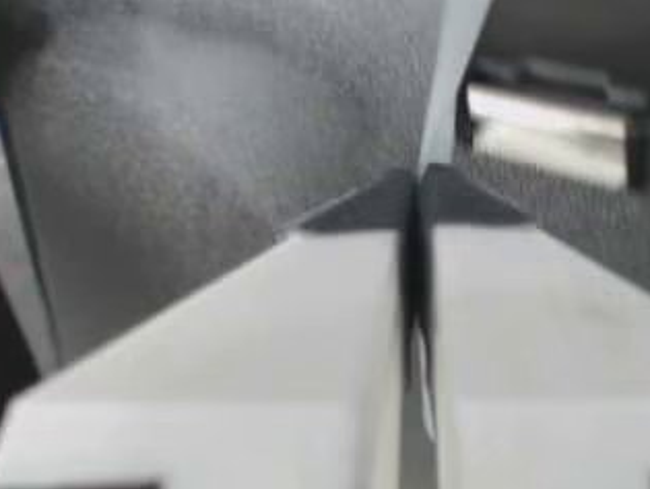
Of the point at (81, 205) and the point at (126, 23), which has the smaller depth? point at (126, 23)
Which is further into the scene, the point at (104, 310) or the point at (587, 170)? point at (104, 310)
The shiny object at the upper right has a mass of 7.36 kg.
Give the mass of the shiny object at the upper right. 7.36 kg
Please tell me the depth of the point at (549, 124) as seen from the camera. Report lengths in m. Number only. 0.167
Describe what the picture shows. A blurry close-up shows two pale gripper fingers with dark tips close together, in front of a speckled grey surface, with a shiny silvery object at the upper right.
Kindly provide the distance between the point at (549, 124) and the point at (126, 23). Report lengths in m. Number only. 0.211
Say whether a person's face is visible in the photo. No, no face is visible.
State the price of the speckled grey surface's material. The photo can't show what that material costs.
